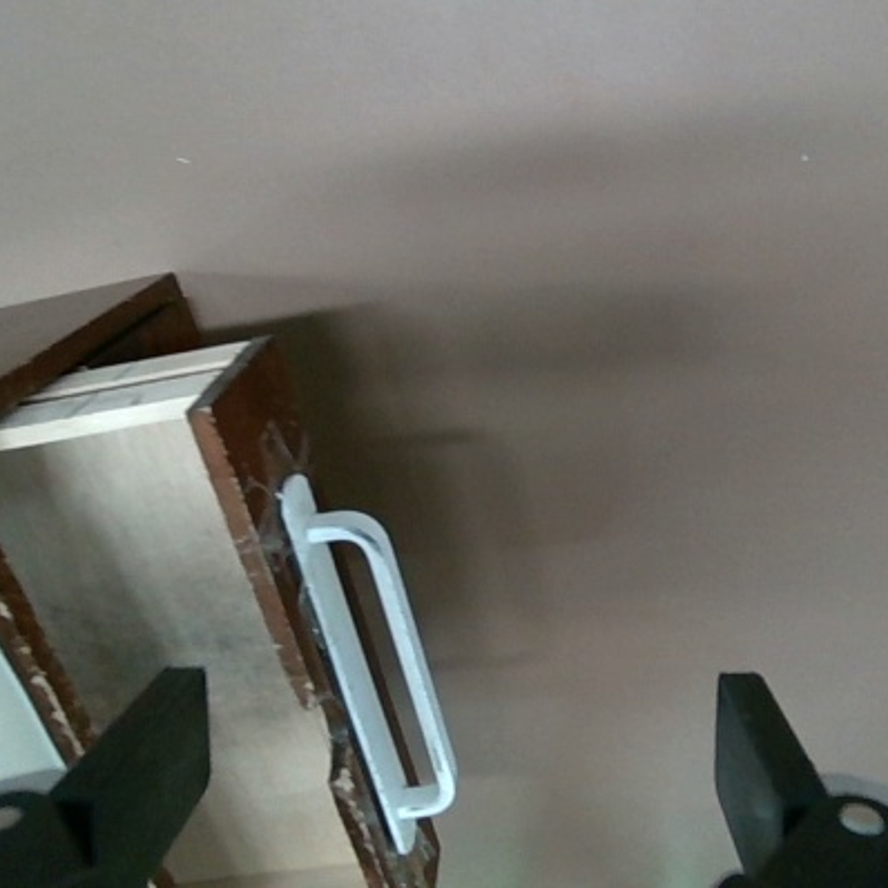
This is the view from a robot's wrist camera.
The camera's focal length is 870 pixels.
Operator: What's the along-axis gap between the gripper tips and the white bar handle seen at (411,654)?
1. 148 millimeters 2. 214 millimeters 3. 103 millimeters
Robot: 2
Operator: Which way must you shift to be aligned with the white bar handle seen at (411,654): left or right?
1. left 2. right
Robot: 1
